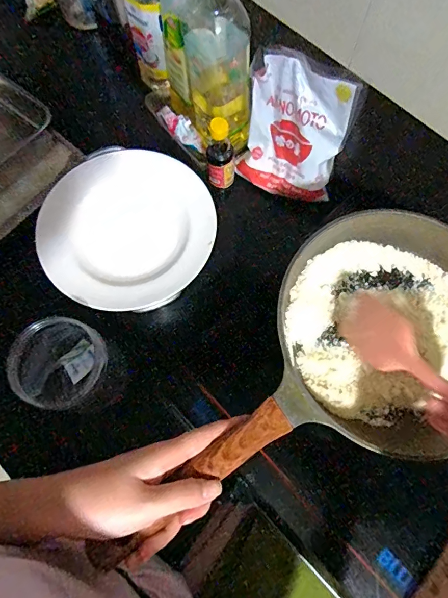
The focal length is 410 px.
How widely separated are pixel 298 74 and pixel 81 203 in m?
0.330

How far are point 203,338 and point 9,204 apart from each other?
0.354 m

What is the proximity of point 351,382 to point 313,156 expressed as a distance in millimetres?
317

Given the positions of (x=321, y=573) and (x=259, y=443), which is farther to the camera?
(x=321, y=573)

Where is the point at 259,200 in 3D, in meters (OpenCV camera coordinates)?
(0.058, -0.160, 0.651)

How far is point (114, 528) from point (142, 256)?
1.006 ft

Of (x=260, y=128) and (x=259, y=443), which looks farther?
(x=260, y=128)

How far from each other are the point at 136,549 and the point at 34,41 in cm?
91.2

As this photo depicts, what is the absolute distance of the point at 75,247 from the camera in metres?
0.520

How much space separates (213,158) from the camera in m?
0.574

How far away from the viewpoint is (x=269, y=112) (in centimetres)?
56.7

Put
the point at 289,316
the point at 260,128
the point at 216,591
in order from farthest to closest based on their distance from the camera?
1. the point at 260,128
2. the point at 216,591
3. the point at 289,316

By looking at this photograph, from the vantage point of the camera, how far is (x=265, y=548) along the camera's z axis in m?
0.486

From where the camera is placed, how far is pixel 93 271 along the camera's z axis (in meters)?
0.507

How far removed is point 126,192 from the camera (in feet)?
1.749

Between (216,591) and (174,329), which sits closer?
(216,591)

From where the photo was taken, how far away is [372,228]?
44.9 centimetres

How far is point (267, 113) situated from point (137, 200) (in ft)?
0.743

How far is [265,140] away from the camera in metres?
0.593

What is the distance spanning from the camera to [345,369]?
428mm

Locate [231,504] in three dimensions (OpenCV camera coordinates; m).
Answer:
(0.010, 0.248, 0.507)

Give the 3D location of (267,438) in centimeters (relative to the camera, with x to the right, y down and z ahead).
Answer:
(3.7, 11.6, 34.6)

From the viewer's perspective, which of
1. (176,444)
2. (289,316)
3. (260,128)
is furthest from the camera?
(260,128)
